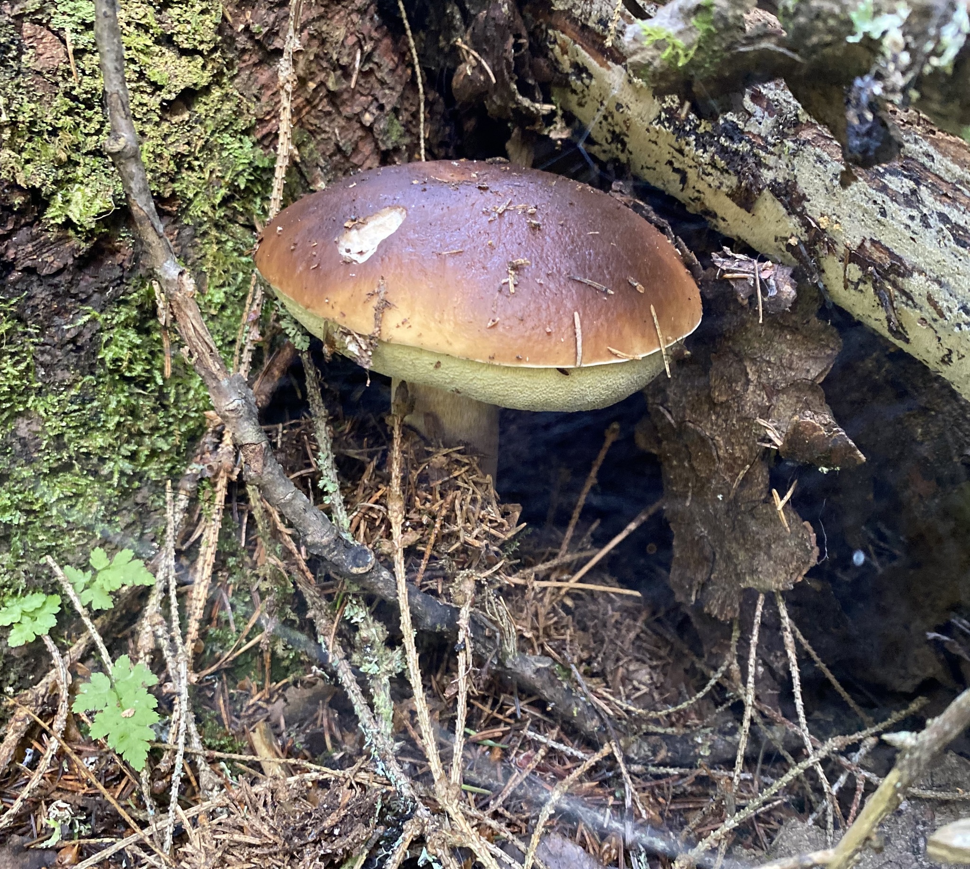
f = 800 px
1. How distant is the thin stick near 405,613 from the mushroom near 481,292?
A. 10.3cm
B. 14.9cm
A
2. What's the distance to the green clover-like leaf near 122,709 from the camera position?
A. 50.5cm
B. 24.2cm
B
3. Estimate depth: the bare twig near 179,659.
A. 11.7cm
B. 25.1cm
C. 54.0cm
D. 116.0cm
B
